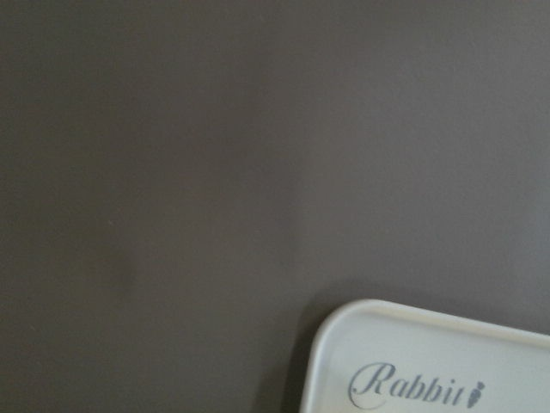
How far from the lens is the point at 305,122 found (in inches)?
8.87

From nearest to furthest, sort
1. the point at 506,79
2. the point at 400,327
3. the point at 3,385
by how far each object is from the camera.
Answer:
the point at 3,385 → the point at 400,327 → the point at 506,79

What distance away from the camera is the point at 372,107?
233mm

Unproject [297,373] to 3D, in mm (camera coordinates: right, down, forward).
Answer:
(13, 92, 224)

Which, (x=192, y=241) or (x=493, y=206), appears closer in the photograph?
(x=192, y=241)

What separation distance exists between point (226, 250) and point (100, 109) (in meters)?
0.097

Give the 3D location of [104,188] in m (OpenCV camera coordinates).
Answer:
(-0.087, -0.011, 0.204)

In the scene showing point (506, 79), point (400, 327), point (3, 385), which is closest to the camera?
point (3, 385)

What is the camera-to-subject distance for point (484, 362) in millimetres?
242

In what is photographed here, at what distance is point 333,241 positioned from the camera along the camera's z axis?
229mm

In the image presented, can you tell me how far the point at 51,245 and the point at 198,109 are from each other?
0.101 meters

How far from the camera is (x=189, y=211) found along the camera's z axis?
21.2cm

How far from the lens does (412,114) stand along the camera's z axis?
239 millimetres

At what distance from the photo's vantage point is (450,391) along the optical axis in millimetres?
239

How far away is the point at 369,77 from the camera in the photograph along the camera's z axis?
23.3 cm

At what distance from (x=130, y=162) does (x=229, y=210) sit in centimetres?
5.7

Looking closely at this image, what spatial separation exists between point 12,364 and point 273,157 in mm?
168

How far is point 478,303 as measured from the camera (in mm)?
246

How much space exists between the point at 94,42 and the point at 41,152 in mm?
62

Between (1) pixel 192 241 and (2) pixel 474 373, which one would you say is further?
(2) pixel 474 373

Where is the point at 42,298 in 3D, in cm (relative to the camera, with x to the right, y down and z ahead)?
(-11.6, 4.5, 19.8)

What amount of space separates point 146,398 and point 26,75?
0.571ft
